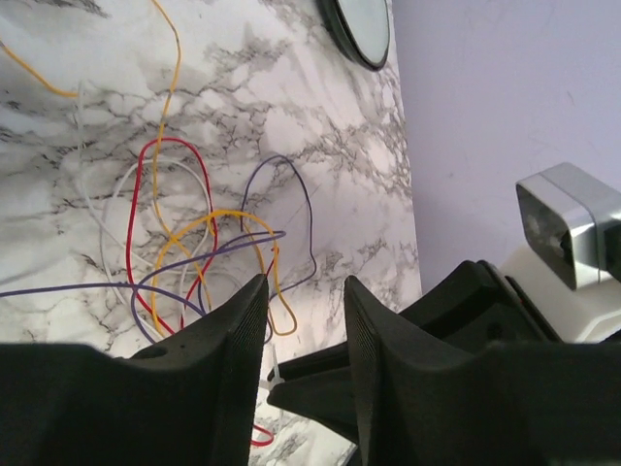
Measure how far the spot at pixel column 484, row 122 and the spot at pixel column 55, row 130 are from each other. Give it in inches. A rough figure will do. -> The direct distance between the spot at pixel column 484, row 122 and the spot at pixel column 55, row 130 works out to 27 in.
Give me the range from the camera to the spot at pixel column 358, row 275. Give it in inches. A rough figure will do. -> From where the picture was taken, the spot at pixel column 358, row 275 is about 18 in away.
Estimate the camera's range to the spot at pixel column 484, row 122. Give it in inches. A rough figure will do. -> The estimated depth of the spot at pixel column 484, row 122 from the camera is 27 in.
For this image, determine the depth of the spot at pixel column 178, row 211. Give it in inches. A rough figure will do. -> The spot at pixel column 178, row 211 sits 9 in from the camera.
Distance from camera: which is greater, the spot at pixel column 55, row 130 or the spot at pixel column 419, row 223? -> Ranking the spot at pixel column 55, row 130 and the spot at pixel column 419, row 223 by depth, the farther comes out as the spot at pixel column 419, row 223.
